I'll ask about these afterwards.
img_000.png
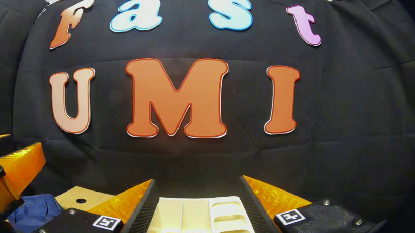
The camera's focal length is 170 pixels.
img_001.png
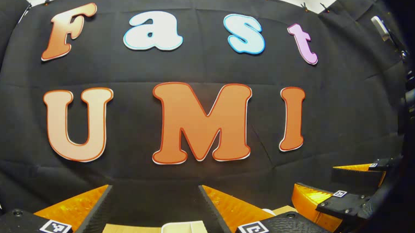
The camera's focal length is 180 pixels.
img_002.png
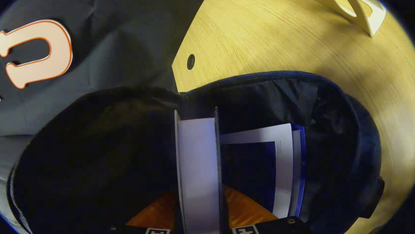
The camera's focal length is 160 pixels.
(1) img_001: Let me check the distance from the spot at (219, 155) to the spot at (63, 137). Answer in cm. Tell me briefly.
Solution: Roughly 59.9 centimeters in a straight line.
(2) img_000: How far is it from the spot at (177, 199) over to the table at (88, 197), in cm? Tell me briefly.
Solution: Best guess: 55.0 centimeters.
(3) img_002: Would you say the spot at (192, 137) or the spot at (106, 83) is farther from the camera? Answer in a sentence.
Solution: The spot at (106, 83) lies farther out.
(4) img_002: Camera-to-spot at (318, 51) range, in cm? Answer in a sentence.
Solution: It's roughly 15.8 centimeters from the lens.
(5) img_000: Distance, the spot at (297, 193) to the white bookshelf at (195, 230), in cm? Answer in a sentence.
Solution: It's about 51.3 centimeters.
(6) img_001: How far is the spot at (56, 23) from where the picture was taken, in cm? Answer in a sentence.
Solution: I'd say 48.1 centimeters.
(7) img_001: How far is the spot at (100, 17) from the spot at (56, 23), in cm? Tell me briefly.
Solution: Just about 24.2 centimeters.
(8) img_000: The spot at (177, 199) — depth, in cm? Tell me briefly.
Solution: Estimated at 41.8 centimeters.
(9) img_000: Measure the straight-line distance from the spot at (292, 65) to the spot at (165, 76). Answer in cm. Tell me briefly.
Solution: Looks like 46.8 centimeters.
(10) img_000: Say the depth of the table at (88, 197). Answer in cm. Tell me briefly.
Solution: 56.2 centimeters or so.
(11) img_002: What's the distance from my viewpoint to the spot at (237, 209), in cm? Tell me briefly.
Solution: Somewhere near 8.6 centimeters.
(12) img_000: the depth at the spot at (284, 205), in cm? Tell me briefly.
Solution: Roughly 9.1 centimeters from the viewpoint.
